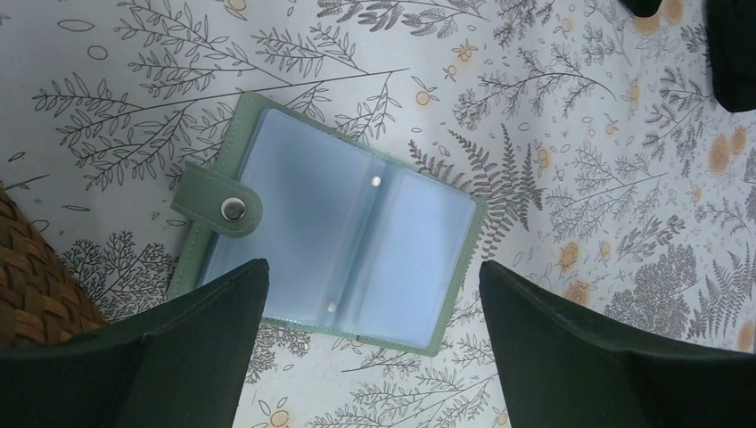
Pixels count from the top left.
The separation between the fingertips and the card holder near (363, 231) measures 0.063 metres.
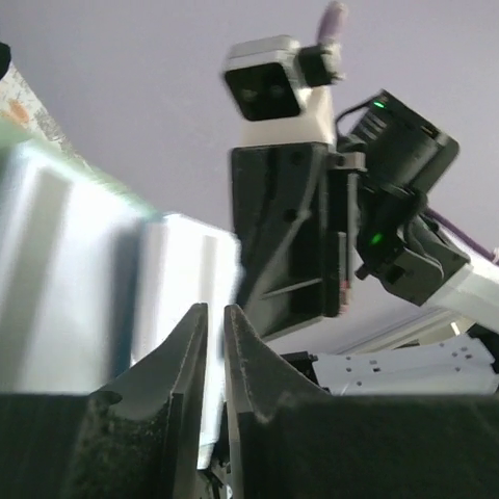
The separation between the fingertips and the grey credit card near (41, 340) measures 0.055 metres.
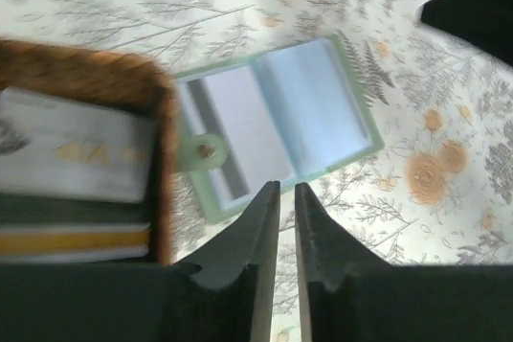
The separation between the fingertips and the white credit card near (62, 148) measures 0.153 metres.
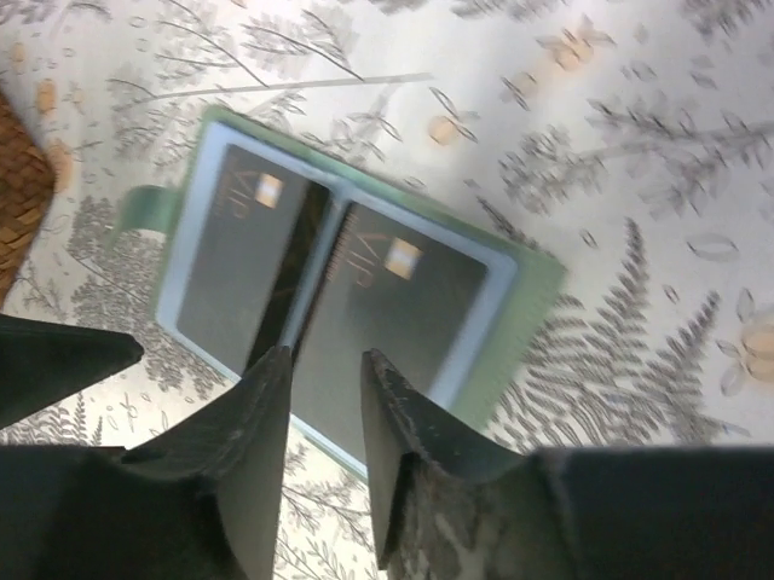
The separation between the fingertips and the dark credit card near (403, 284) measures 0.041 metres.
